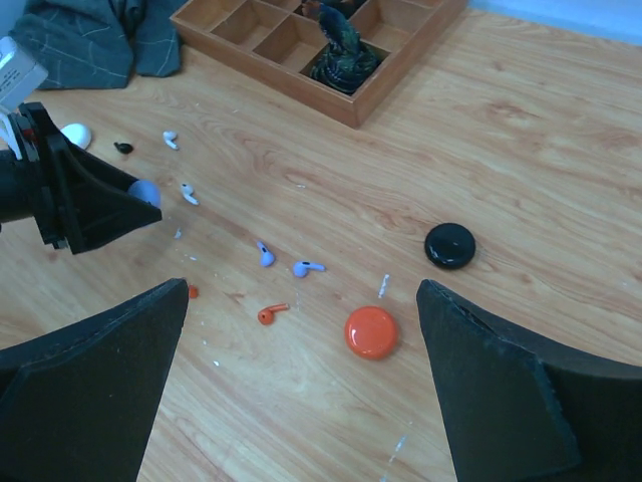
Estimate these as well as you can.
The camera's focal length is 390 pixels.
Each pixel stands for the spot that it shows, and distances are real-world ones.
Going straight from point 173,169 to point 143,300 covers 43.7cm.
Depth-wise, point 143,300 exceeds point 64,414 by 4.0cm.
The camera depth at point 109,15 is 59.0cm.
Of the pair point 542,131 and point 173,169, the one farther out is point 173,169.
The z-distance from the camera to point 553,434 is 6.6cm.
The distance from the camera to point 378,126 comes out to 48.3cm.
